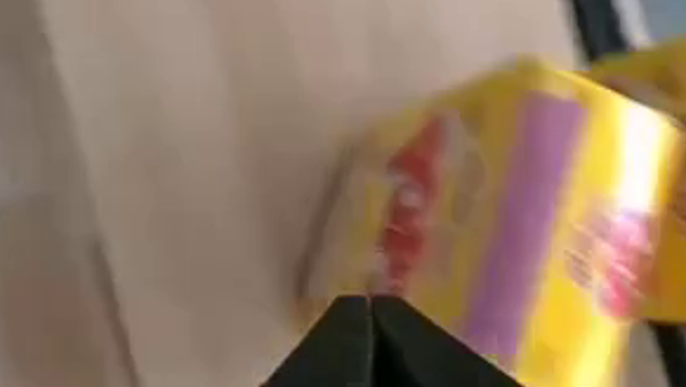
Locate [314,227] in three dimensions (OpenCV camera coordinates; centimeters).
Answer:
(-1.0, 1.2, 27.0)

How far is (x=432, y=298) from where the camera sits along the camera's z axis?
0.180 meters

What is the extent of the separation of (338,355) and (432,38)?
0.725ft

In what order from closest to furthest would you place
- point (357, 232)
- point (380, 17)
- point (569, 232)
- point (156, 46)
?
point (569, 232) < point (357, 232) < point (156, 46) < point (380, 17)

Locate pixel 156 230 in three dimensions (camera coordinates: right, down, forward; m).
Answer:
(-0.062, 0.012, 0.254)

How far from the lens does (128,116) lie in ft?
0.831

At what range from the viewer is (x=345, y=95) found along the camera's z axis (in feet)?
0.908

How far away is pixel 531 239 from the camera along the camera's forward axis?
0.158m

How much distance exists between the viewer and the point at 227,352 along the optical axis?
25.7cm

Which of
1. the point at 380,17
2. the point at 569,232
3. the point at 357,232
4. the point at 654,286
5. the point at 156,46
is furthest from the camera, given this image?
the point at 380,17

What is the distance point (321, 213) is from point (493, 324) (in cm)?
11.8

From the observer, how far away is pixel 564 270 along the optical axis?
156mm

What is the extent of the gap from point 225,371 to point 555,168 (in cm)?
14.4

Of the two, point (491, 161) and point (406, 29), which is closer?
point (491, 161)

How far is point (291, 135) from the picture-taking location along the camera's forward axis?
270 millimetres

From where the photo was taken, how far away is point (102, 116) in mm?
251

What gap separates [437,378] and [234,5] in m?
0.212

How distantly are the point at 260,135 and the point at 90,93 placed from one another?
0.193ft

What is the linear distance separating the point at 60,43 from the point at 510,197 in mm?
162

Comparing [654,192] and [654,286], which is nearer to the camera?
[654,192]

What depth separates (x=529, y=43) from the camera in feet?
0.987

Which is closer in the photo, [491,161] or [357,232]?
[491,161]

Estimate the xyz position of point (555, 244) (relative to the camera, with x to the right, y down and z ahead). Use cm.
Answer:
(4.2, 1.0, 15.6)
